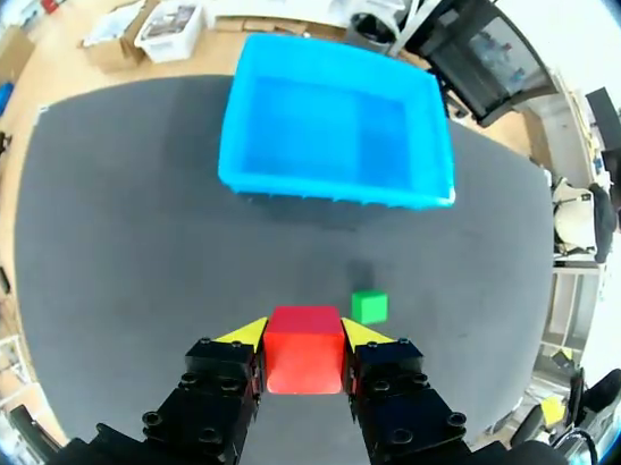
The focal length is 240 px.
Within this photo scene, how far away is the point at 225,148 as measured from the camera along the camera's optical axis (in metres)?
0.17

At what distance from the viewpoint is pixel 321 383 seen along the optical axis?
90 mm

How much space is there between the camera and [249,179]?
177 mm

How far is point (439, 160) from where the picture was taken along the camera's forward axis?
8.93 inches

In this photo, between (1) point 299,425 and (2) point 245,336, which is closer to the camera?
(2) point 245,336

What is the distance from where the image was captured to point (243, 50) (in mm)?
180

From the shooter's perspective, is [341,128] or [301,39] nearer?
[301,39]

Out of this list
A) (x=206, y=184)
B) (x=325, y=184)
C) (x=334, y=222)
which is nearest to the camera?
(x=325, y=184)

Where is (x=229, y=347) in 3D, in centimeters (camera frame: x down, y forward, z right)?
(4.4, 8.0, -3.0)

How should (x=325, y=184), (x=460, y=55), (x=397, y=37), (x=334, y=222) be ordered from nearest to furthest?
(x=325, y=184)
(x=334, y=222)
(x=460, y=55)
(x=397, y=37)

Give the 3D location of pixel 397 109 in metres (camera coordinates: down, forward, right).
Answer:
(-0.170, 0.285, 0.122)

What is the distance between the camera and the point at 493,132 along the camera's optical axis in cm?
133.6

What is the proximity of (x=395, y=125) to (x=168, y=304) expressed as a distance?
353 mm

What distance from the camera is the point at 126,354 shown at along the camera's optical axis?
0.651 ft

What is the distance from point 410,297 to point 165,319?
295mm

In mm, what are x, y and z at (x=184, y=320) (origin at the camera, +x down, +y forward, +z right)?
(96, 221, -136)

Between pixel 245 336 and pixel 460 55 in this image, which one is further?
pixel 460 55

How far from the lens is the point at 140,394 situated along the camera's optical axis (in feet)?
0.65

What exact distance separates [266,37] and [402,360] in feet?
0.92

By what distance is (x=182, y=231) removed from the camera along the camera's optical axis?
0.740 ft

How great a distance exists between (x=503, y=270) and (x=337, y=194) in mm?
363

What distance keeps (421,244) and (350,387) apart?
0.816ft

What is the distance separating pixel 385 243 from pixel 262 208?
0.15 m
